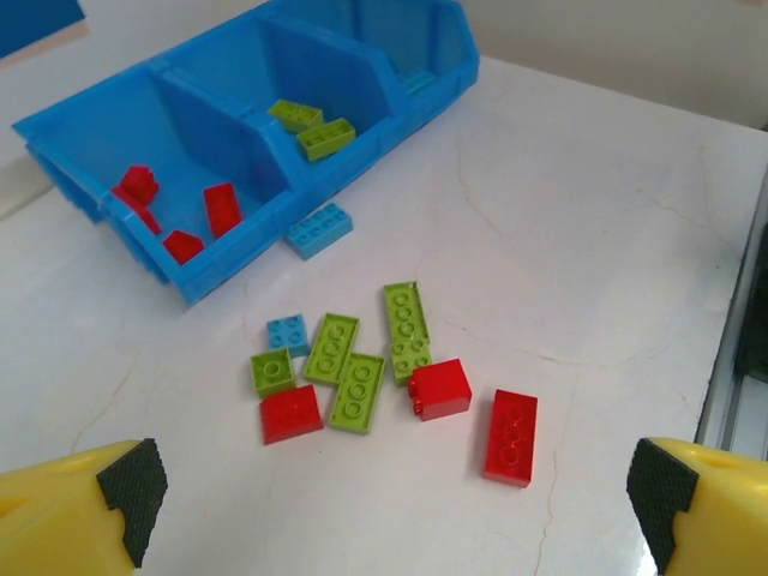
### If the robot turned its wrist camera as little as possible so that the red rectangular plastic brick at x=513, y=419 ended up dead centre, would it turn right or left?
Right.

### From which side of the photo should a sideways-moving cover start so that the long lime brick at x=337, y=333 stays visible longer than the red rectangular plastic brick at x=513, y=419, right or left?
Right.

